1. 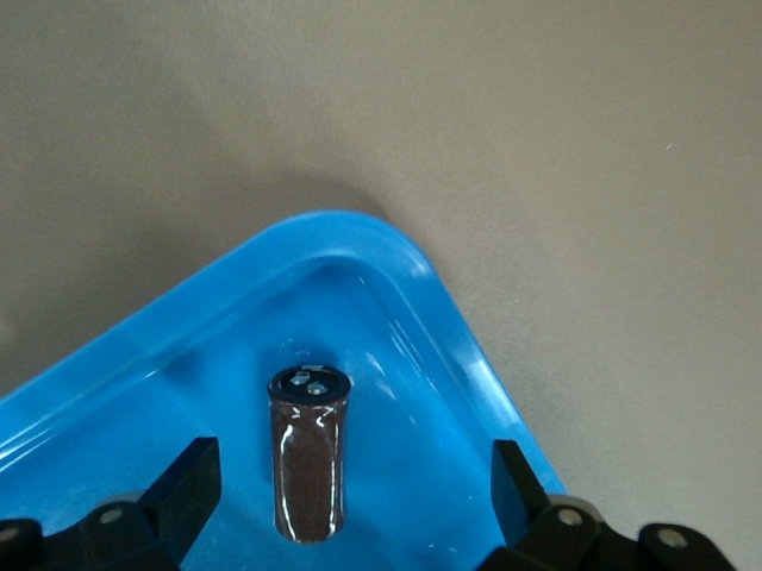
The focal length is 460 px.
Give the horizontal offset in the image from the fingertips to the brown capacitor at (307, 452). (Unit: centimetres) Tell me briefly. 1.7 cm left to line up with the brown capacitor at (307, 452).
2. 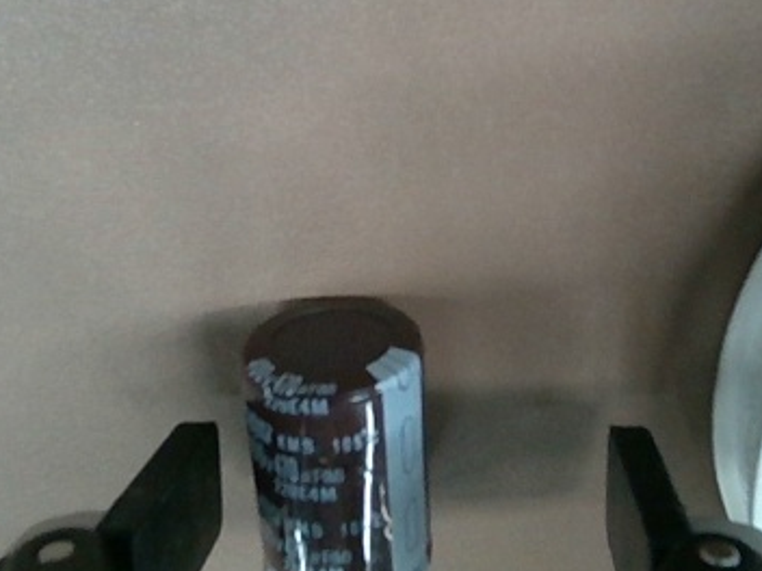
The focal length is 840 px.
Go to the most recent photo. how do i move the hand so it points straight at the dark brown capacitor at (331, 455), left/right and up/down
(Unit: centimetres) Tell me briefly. 1.0 cm left and 2.2 cm up, roughly.
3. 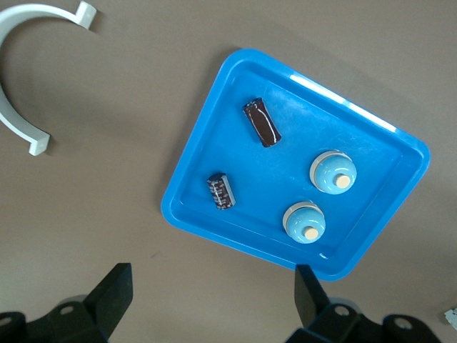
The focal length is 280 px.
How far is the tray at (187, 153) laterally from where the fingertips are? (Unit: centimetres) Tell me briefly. 4.7 cm left or so.
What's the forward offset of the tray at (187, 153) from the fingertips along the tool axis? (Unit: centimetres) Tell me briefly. It's 20.4 cm.
